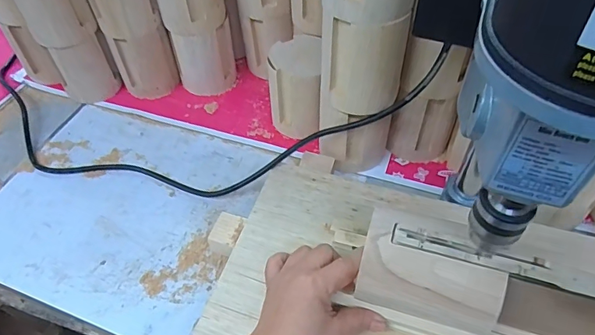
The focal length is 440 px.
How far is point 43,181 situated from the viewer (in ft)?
1.719

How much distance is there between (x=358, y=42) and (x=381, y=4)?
0.118 ft

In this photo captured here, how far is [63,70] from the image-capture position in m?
0.577

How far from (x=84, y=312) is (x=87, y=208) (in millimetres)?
122

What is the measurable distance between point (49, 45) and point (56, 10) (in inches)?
2.07

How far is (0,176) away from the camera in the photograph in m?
0.535

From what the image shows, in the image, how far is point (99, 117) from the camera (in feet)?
1.946

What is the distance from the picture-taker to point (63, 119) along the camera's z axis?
0.594 meters

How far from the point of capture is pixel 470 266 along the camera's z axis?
317 mm

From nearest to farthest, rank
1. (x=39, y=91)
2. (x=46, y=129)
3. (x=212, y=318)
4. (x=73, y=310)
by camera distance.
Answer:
(x=212, y=318) < (x=73, y=310) < (x=46, y=129) < (x=39, y=91)

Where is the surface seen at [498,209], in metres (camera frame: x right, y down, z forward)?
(0.122, 0.025, 0.271)

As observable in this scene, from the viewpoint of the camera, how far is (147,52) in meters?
0.571

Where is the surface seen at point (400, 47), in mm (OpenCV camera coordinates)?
(92, -107, 396)

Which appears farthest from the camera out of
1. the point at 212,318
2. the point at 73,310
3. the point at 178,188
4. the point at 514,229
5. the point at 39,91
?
the point at 39,91

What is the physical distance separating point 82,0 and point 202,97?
0.609 feet

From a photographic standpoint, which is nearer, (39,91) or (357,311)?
(357,311)

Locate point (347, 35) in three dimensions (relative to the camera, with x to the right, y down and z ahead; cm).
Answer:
(4.3, -11.4, 38.4)

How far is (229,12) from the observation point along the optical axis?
59.1 cm

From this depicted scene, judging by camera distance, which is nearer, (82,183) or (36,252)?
(36,252)

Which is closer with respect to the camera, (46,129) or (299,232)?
(299,232)

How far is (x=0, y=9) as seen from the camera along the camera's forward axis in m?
0.551

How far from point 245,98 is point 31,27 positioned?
0.888 feet
